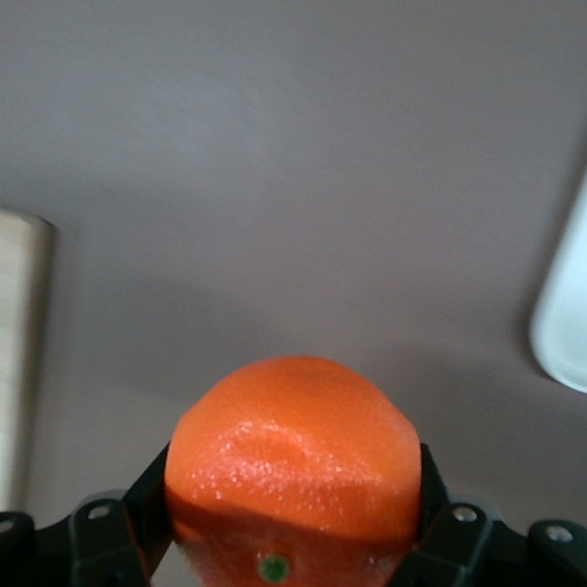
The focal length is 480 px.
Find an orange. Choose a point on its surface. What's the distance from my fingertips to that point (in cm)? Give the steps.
Where the fingertips would meet: at (298, 478), depth ≈ 16.4 cm
Orange: at (292, 479), depth ≈ 11.6 cm
Ahead = object depth - fingertip depth = 11.6 - 16.4 = -4.8 cm
Right of the fingertips ≈ 0.2 cm
Down from the fingertips ≈ -1.8 cm
Straight-line distance = √(ahead² + right² + down²) = √((-4.8)² + 0.2² + (-1.8)²) = 5.1 cm
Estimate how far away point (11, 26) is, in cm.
28.3
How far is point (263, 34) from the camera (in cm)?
26.6
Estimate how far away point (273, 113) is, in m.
0.273
